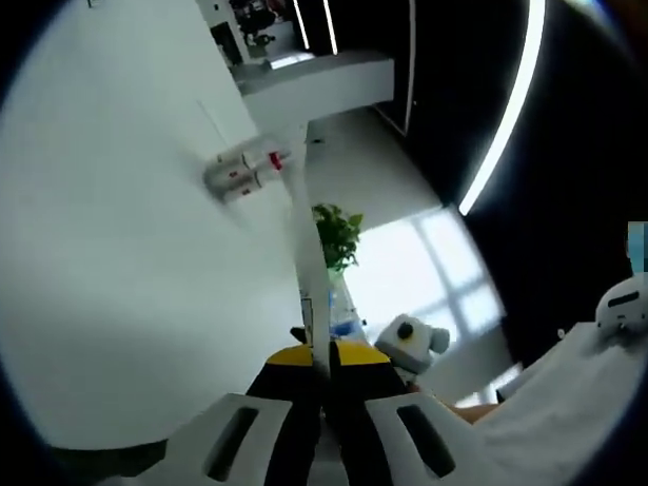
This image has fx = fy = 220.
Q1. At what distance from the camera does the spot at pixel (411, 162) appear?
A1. Roughly 3.045 metres.

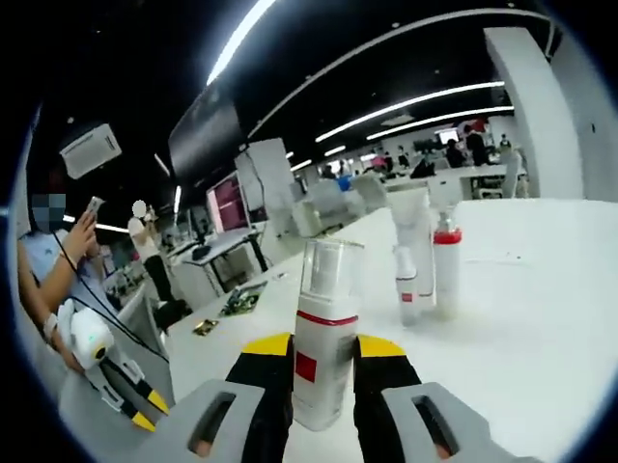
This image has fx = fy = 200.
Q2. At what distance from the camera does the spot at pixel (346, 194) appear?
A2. Roughly 2.793 metres.

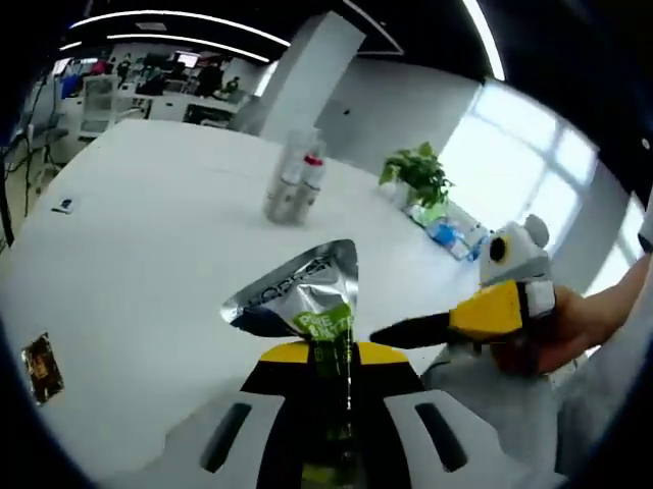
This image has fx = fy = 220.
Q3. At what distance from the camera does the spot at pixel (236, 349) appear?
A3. Roughly 0.176 metres.

